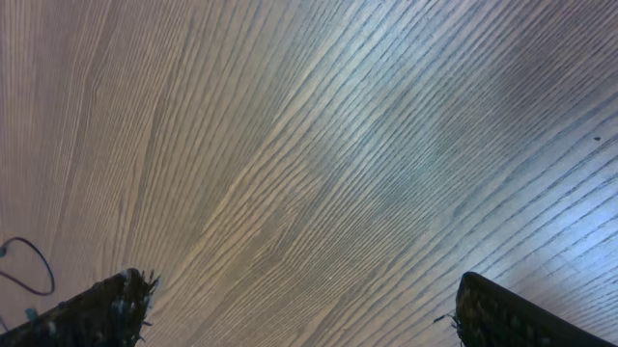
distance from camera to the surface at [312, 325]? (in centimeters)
35.7 centimeters from the camera.
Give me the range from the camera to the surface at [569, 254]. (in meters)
0.229 meters.
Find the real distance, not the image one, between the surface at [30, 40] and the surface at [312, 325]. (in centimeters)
Approximately 49.0 centimeters.
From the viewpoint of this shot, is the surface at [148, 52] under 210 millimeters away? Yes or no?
no
